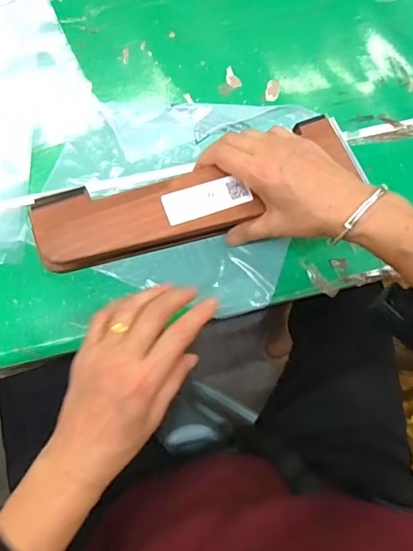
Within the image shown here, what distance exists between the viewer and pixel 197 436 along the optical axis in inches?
24.19

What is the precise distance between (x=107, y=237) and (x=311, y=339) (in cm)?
28.7

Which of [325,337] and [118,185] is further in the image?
[325,337]

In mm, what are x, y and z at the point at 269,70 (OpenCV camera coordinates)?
(72, -232, 498)

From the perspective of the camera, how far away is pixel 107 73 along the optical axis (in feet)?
1.56

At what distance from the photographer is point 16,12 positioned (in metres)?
0.46

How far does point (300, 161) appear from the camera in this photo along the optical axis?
1.243 feet

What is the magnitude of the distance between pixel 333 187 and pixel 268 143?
0.230ft

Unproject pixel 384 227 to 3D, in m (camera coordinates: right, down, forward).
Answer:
(0.133, -0.037, 0.351)

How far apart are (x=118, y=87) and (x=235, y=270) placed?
0.24 metres

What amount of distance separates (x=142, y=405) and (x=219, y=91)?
0.34 metres

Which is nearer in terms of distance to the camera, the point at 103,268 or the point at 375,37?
the point at 103,268

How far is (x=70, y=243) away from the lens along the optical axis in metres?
0.38

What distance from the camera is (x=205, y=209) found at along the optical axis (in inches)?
15.94

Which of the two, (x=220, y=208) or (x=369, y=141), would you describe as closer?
(x=220, y=208)

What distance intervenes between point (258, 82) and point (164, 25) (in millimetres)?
129

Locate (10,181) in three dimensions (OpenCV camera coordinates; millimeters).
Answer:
(-199, -95, 439)

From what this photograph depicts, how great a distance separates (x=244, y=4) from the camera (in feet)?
1.68

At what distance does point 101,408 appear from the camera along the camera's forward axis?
344mm

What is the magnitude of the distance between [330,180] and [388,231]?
0.06 m

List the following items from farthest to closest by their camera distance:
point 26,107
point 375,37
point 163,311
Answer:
point 375,37 → point 26,107 → point 163,311

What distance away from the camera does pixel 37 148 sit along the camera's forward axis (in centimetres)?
44.8

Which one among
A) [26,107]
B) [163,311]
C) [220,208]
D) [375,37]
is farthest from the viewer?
[375,37]
